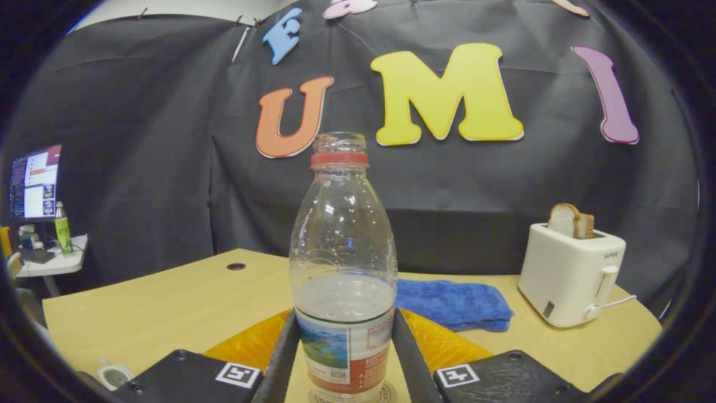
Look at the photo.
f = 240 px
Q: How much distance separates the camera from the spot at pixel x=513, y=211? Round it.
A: 43 centimetres
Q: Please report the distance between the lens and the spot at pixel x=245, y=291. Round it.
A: 45 centimetres
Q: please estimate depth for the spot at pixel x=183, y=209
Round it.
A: 86 centimetres
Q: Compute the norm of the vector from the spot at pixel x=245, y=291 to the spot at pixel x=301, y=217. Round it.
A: 46 centimetres
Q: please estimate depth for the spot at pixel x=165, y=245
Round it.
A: 77 centimetres
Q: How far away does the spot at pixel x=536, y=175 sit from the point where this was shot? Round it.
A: 39 centimetres
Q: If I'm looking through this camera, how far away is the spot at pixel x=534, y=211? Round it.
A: 40 centimetres
